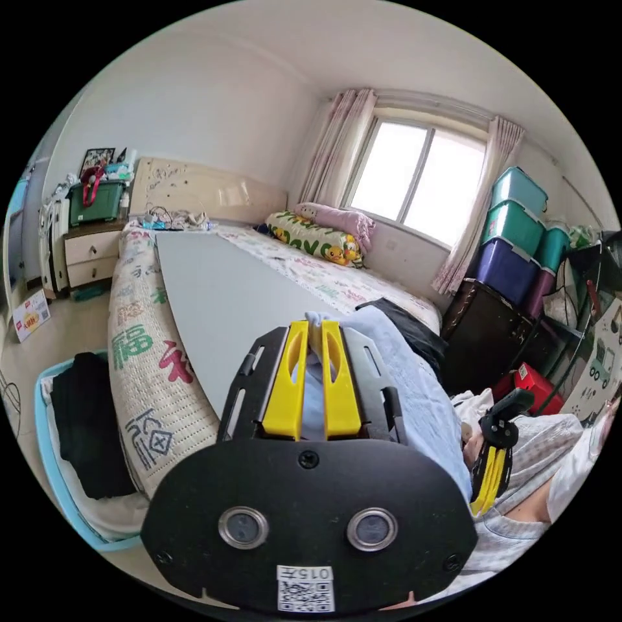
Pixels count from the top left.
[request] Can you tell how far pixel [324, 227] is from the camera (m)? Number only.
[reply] 2.05
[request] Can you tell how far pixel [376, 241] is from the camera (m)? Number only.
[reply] 2.34
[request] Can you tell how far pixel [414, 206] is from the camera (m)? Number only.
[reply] 2.12
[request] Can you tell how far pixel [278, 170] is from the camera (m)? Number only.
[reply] 2.56
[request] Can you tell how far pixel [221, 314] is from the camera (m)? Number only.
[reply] 0.48
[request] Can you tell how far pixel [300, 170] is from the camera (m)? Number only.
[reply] 2.63
